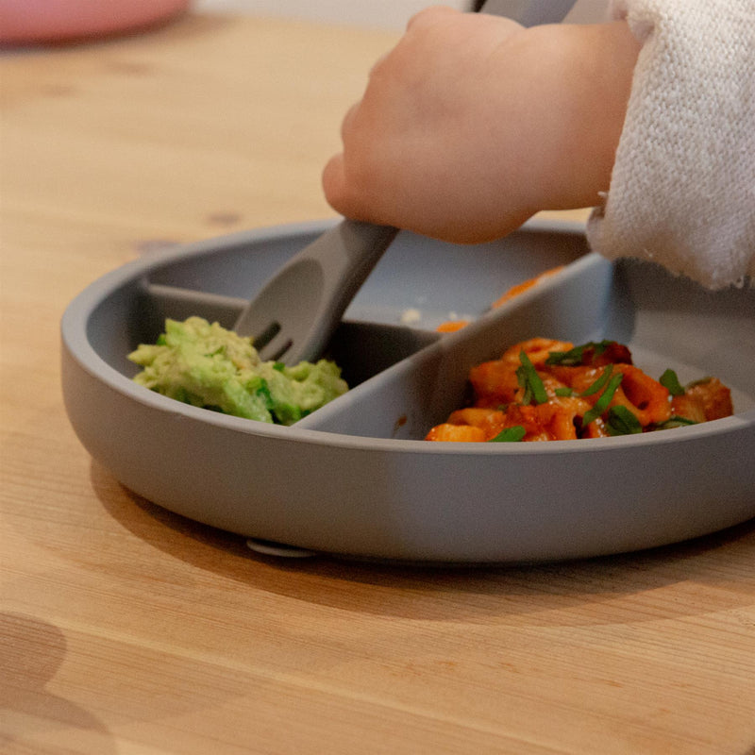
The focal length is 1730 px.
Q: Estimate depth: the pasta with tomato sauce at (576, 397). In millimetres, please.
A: 408
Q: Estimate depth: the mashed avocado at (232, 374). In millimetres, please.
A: 399
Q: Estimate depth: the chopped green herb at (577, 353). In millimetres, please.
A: 433
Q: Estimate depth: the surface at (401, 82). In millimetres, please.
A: 408
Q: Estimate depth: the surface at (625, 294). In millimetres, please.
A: 516
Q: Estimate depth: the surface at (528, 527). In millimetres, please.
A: 362
